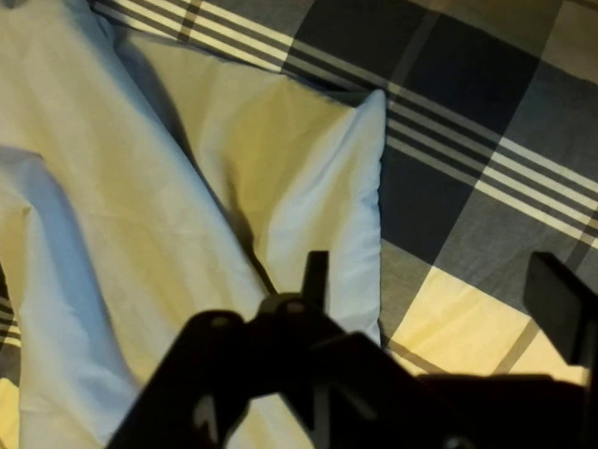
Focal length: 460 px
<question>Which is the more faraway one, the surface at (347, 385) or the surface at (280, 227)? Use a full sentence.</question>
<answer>In this photo, of the surface at (347, 385) and the surface at (280, 227), the more distant one is the surface at (280, 227).</answer>
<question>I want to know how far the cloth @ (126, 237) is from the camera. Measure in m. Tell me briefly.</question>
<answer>The cloth @ (126, 237) appears at a camera distance of 0.371 meters.</answer>
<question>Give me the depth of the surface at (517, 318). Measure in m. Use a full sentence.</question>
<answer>From the lens, the surface at (517, 318) is about 0.301 meters away.</answer>
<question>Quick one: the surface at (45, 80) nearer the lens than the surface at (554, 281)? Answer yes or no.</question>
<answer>No</answer>
